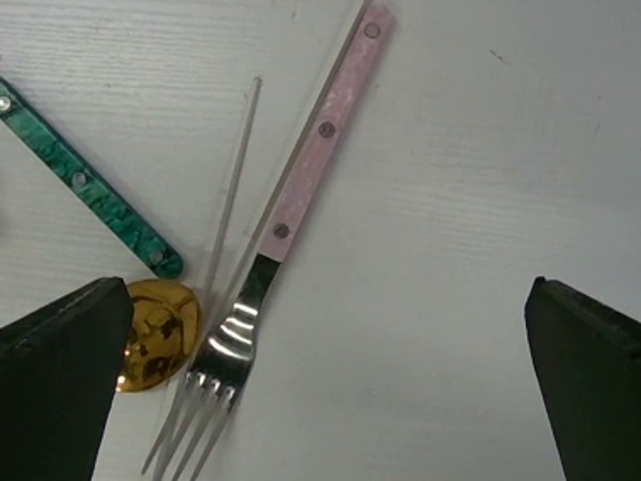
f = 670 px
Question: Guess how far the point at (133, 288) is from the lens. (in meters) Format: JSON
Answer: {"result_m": 0.259}

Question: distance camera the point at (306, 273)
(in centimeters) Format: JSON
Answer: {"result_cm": 28.8}

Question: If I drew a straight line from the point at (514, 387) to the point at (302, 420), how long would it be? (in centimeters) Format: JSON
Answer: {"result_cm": 9.2}

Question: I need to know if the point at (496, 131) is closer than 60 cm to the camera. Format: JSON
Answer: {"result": true}

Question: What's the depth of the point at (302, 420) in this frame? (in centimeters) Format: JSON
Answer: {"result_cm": 29.1}

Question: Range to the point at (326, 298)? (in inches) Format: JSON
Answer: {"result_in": 11.4}

